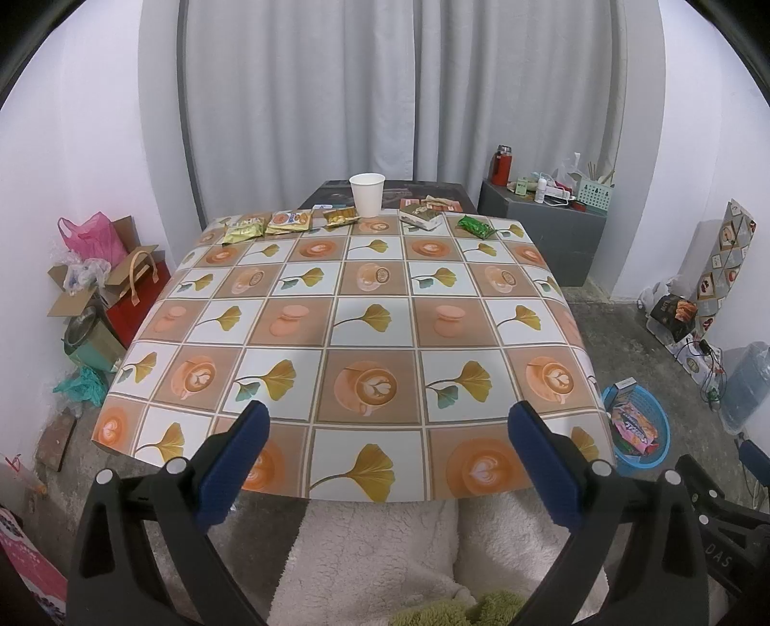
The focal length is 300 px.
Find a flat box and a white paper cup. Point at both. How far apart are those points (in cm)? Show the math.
Flat box: at (420, 214), depth ~ 56.1 cm
White paper cup: at (367, 193), depth ~ 56.0 cm
Difference in the image plane ~ 11.5 cm
Depth difference = 56.1 - 56.0 = 0.1 cm
Distance = sqrt(difference in the image plane**2 + depth difference**2) = sqrt(11.5**2 + 0.1**2) = 11.5 cm
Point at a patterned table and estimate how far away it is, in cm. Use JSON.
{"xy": [365, 337], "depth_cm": 33.8}
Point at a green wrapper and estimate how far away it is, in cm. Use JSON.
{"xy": [476, 226], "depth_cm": 54.7}
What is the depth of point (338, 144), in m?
1.040
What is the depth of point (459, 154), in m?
1.077
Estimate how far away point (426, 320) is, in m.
0.360
